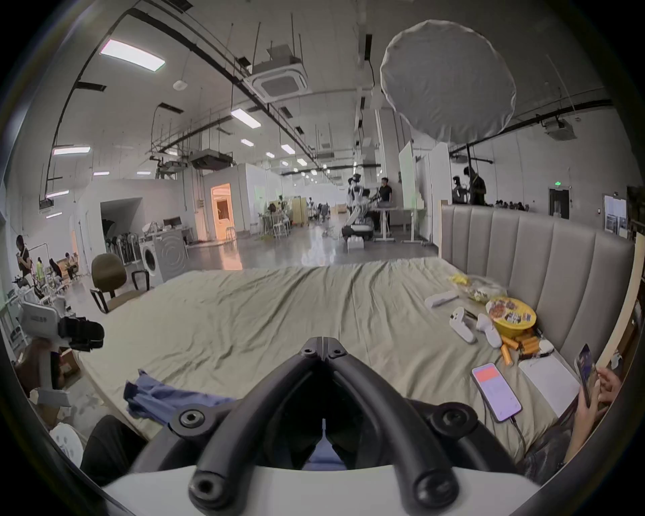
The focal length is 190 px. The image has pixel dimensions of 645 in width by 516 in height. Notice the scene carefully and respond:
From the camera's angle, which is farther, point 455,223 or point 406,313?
point 455,223

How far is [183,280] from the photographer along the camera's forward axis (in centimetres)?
112.1

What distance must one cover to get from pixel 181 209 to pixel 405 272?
8.546 m

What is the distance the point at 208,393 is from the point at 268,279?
735 mm

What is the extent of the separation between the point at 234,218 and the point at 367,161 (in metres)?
5.669

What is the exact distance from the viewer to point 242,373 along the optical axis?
392 mm

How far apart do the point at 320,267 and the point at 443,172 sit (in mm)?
2506

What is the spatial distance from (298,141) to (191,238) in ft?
19.303

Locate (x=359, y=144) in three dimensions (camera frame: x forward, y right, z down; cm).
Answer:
(670.6, 148.0, -455.9)

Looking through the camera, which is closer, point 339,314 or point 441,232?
point 339,314

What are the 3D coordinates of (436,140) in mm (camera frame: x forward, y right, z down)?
(960, 756, -777)

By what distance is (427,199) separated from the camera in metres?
3.216

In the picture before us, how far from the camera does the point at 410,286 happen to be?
2.567 ft

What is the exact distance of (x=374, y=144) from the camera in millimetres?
6390

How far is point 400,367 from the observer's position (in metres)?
0.381

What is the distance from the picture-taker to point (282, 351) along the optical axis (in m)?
0.476

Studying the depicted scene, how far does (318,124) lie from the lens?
6808 millimetres

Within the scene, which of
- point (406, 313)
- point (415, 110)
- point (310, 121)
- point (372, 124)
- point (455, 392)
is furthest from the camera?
point (310, 121)

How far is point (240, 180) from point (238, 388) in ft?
25.044

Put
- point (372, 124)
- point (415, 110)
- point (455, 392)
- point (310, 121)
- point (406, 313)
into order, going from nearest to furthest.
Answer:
point (455, 392), point (406, 313), point (415, 110), point (372, 124), point (310, 121)

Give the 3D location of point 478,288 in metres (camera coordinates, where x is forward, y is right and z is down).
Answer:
(0.526, 0.554, 0.109)

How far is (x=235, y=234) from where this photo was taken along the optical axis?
22.659 ft

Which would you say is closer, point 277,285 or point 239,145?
point 277,285
